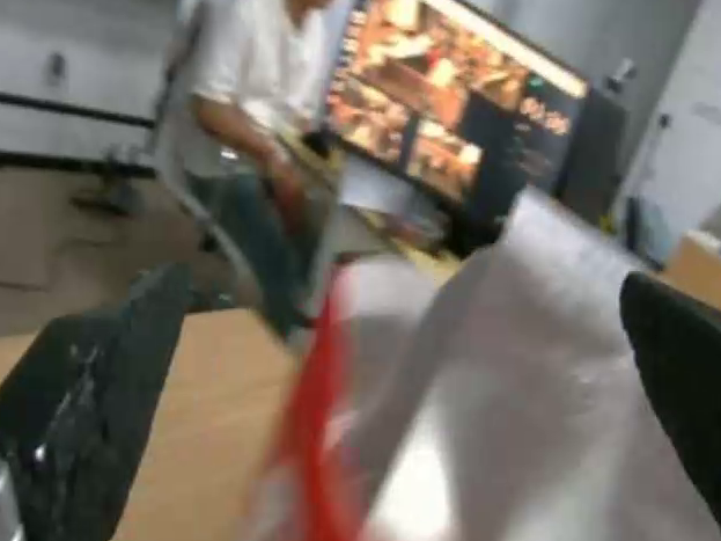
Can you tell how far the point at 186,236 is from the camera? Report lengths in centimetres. Around 290.8 centimetres.
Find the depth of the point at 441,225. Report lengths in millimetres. Around 1511 millimetres.
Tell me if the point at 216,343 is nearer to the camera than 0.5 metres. No
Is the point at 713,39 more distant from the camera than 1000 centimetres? No
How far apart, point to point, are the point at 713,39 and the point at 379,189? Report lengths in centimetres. Estimated: 425.7 centimetres.
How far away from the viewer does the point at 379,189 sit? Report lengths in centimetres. I'd estimate 146.7 centimetres.
